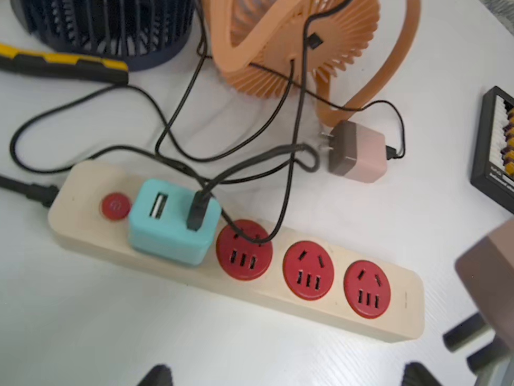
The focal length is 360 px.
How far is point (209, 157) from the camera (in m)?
0.28
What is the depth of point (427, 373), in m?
0.09
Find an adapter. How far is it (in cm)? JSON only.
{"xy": [162, 235], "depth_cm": 16.6}
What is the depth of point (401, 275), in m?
0.26
